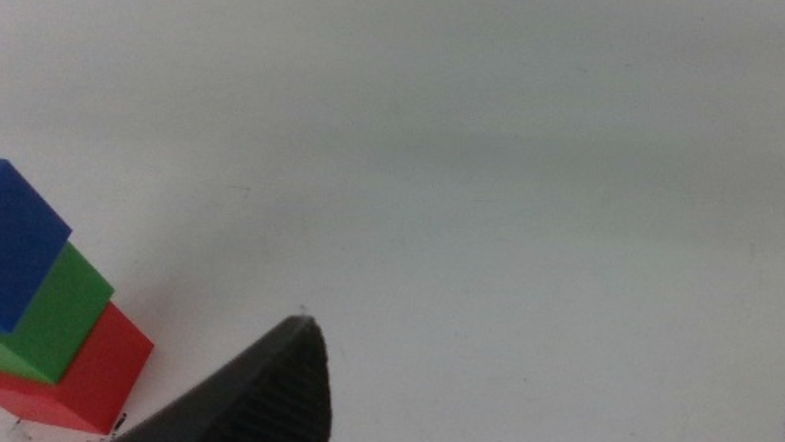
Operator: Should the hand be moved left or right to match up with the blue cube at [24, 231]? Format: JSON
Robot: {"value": "left"}
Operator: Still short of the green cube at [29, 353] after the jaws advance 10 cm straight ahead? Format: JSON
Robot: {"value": true}
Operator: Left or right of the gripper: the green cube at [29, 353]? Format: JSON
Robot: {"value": "left"}
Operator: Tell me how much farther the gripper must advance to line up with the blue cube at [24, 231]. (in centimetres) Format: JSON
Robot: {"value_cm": 18.2}
